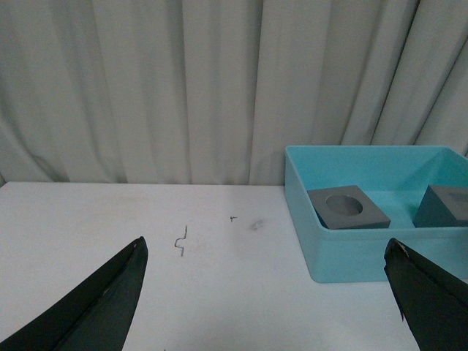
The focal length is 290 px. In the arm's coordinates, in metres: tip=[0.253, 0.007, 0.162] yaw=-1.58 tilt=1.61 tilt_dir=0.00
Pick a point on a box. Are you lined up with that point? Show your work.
Box: at (344, 256)
Going straight down, the gripper lands: below the image
Gap right in the image ≈ 0.136 m
Gap up in the image ≈ 0.200 m
Image right, in the arm's axes = (cos(yaw), sin(yaw)) = (cos(-1.58), sin(-1.58)) = (-0.009, -1.000)
Image up, in the arm's axes = (-sin(yaw), cos(yaw)) = (1.000, -0.009)
Move = gap right · image right + gap up · image up = 0.136 · (-0.009, -1.000) + 0.200 · (1.000, -0.009) = (0.199, -0.138) m
Goal = tip + move = (0.253, 0.007) + (0.199, -0.138) = (0.452, -0.131) m
Length of the move = √(0.199² + (-0.138)²) = 0.242 m
Lined up (within 0.02 m)? 0.242 ≥ 0.02, so no
